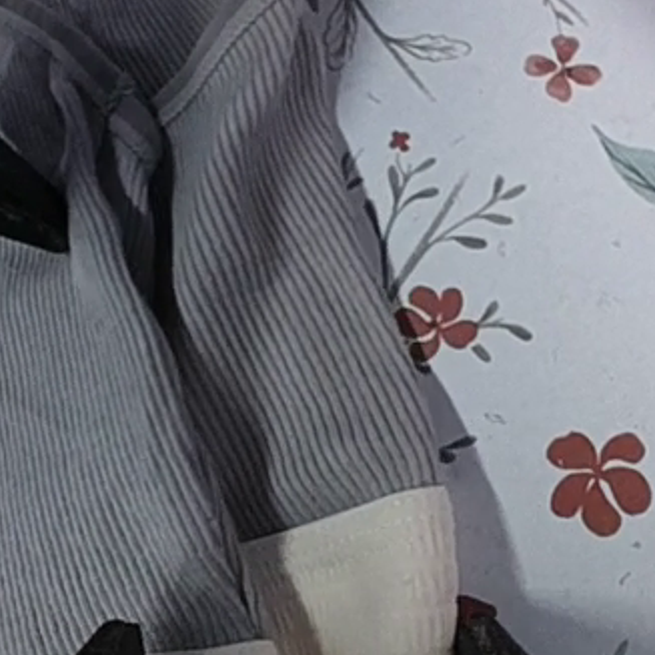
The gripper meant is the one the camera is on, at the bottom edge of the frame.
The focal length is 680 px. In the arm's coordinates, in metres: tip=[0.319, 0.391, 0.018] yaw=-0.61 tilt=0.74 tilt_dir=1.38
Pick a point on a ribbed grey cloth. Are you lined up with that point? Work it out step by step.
Ribbed grey cloth: pixel (7, 485)
Where the gripper would land if lowered vertically: (304, 642)
Offset right in the image ≈ -0.057 m
Offset up in the image ≈ 0.024 m
Image right, in the arm's axes = (cos(yaw), sin(yaw)) = (cos(-0.61), sin(-0.61)) = (0.820, -0.573)
Image up, in the arm's axes = (-sin(yaw), cos(yaw)) = (0.573, 0.820)
Move = offset right * image right + offset up * image up = -0.057 * (0.820, -0.573) + 0.024 * (0.573, 0.820) = (-0.033, 0.052) m
Target = tip + move = (0.319, 0.391) + (-0.033, 0.052) = (0.286, 0.443) m
Length of the move = sqrt((-0.033)^2 + 0.052^2) = 0.062 m
Lined up (within 0.02 m)? 0.062 >= 0.02, so no
